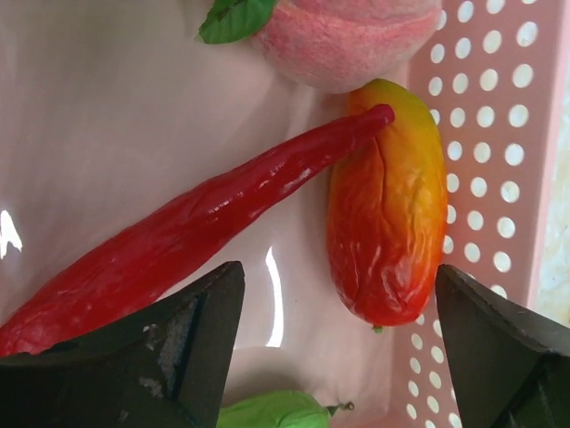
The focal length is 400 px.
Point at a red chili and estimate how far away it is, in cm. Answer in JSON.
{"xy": [118, 278], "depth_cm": 13.9}
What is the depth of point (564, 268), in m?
0.314
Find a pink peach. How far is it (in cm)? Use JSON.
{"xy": [334, 42], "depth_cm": 12.8}
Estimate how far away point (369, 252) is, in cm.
16.4
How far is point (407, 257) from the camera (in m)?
0.161
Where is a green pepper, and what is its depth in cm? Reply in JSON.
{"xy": [279, 418], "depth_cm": 17.5}
